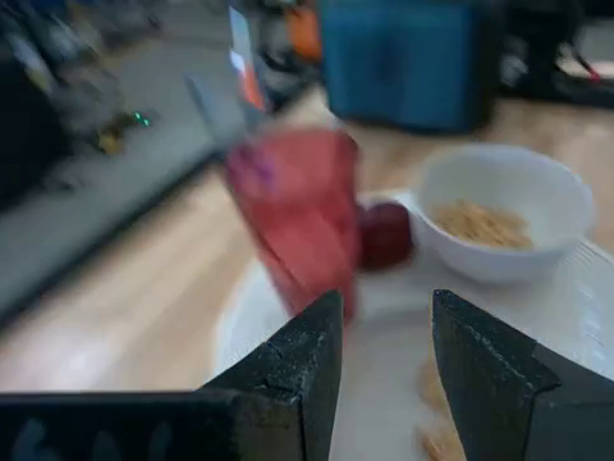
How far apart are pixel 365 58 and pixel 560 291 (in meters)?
0.38

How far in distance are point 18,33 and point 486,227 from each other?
3641mm

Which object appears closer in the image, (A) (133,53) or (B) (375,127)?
(B) (375,127)

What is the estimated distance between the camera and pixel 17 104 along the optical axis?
2.31m

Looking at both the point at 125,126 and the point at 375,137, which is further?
the point at 125,126

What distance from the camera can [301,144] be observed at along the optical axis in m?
0.31

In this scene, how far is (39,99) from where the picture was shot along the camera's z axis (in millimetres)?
2436

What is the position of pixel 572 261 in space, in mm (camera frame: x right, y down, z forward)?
(247, 29, 360)

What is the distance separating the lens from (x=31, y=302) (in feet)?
1.45

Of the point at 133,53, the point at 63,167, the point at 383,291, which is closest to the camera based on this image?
the point at 383,291

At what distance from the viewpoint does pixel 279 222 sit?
0.900 feet

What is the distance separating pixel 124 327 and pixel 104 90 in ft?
10.61

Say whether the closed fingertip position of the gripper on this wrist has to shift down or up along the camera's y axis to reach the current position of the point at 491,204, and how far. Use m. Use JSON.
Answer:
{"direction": "up", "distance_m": 0.047}

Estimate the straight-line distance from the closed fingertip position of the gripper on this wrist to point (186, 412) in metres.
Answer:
0.08

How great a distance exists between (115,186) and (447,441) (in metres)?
2.35

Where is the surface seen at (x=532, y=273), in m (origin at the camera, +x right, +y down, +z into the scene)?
(0.184, 0.035, 0.319)

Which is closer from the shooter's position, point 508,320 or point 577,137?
point 508,320

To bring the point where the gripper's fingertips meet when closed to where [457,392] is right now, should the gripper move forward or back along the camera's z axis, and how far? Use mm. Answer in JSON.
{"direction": "back", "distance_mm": 24}

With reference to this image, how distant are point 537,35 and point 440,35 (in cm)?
18.4

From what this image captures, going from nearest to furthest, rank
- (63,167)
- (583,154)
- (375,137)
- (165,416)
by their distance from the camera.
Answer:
(165,416), (583,154), (375,137), (63,167)

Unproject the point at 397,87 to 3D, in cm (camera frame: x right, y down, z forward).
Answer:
(12.1, -19.0, 54.3)

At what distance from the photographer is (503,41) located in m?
0.50

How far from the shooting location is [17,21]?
299.4cm

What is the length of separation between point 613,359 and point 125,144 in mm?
2816

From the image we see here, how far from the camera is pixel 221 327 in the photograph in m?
0.38

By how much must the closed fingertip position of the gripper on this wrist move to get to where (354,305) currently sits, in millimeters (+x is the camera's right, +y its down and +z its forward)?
(21, 45, 249)

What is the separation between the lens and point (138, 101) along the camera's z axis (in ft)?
10.37
